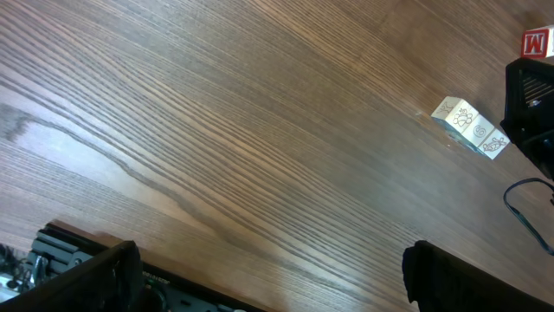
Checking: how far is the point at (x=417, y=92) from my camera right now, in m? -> Close to 0.340 m.
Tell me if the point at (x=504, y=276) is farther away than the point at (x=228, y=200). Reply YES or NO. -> YES
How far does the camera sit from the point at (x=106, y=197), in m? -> Depth: 0.348 m.
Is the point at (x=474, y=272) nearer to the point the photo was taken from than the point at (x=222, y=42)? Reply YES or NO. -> YES
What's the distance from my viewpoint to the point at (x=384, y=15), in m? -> It's roughly 0.311 m from the lens.
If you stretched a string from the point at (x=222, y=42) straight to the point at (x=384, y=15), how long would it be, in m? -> It's about 0.182 m.
